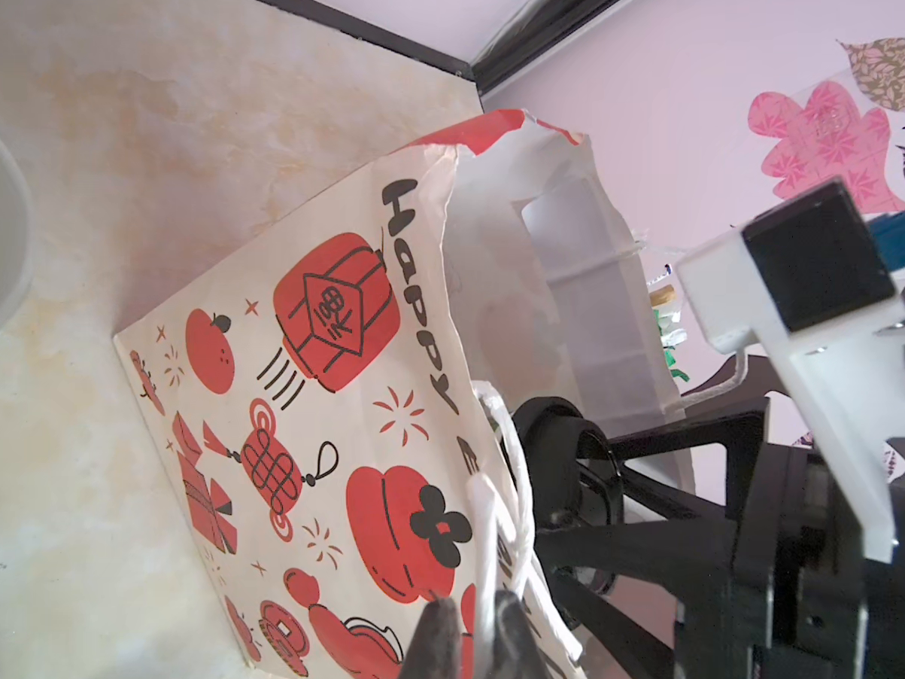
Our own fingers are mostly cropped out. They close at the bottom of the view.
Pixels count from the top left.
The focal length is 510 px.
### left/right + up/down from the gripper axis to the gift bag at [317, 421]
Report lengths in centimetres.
Go 5.9 centimetres left and 3.2 centimetres down.

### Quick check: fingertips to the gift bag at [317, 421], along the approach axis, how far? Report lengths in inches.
4.3 inches.

